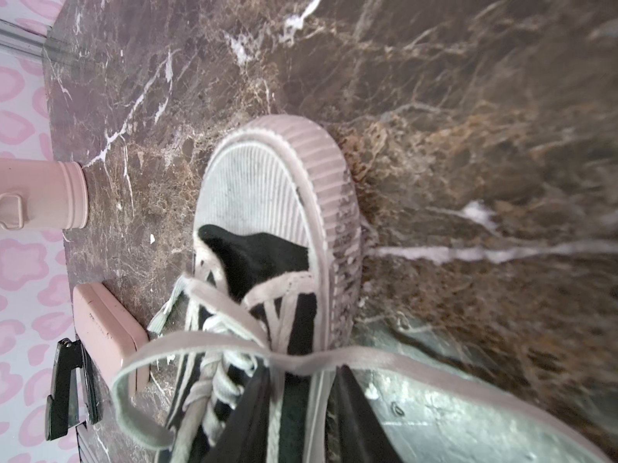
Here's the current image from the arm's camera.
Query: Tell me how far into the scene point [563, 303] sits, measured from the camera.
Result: Somewhere near 0.084 m.
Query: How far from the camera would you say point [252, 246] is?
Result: 0.109 m or so.
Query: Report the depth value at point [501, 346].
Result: 0.095 m from the camera.
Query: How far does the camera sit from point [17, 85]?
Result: That's 0.465 m.
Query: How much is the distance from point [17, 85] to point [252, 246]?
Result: Just about 0.677 m.
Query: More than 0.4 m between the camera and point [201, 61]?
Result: no
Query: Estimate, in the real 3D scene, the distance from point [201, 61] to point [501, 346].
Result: About 0.223 m.
